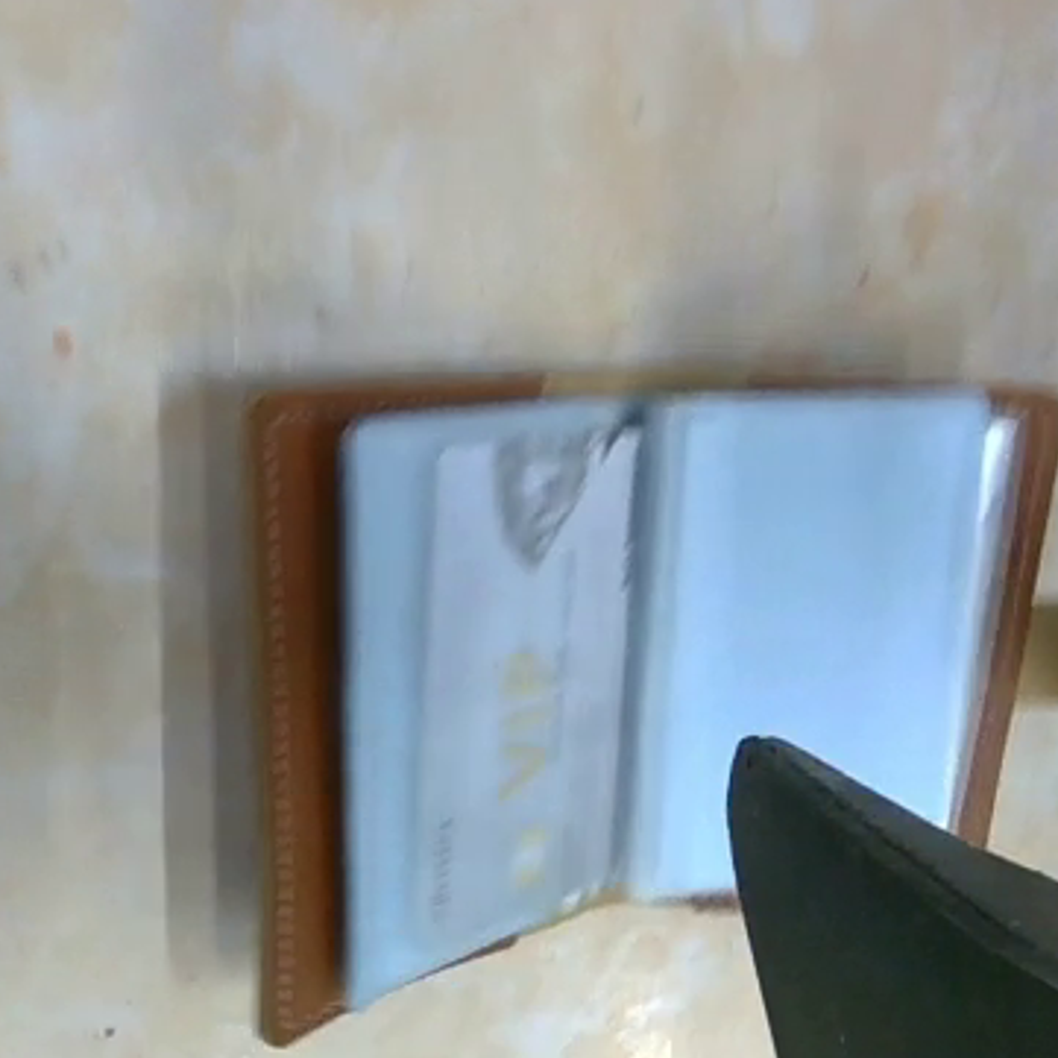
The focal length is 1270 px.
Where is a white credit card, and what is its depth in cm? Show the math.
Location: (537, 490)
Edges: (510, 933), (538, 436)
Size in the image = √((538 - 510)² + (933 - 436)²) = 498 px
Real size ≈ 8.9 cm
Depth = focal length · real size / size in the image = 1270 · 8.9 / 498 = 22.7 cm
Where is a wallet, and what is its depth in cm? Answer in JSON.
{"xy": [751, 540], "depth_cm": 21.8}
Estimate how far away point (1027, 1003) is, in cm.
8.3
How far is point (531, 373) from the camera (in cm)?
21.5
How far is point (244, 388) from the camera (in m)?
0.192
